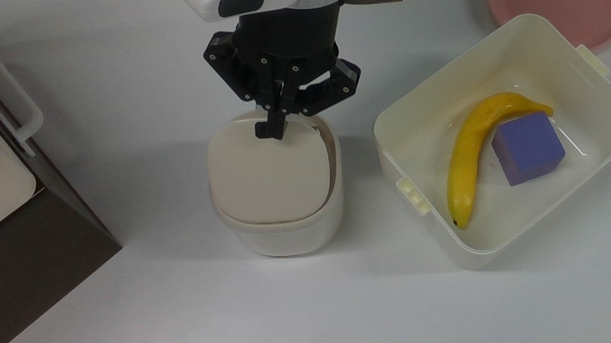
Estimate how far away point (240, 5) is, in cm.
46.8
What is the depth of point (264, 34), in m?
0.524
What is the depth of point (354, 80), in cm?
59.4
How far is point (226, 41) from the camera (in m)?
0.579
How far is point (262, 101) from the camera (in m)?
0.611
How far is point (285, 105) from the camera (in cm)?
61.1
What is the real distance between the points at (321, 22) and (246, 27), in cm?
5.7
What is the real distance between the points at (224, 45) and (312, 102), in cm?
8.4
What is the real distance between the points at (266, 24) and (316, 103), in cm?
10.6
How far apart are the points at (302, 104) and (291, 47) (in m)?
0.094
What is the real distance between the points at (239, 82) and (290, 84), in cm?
4.7
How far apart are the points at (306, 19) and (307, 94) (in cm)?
12.0
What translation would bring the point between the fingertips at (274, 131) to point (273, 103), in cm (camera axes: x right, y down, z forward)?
0.6, -2.5, -3.5
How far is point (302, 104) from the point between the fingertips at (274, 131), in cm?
5.9
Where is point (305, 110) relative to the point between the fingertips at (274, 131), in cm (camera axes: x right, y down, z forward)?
3.4, -1.9, -4.4
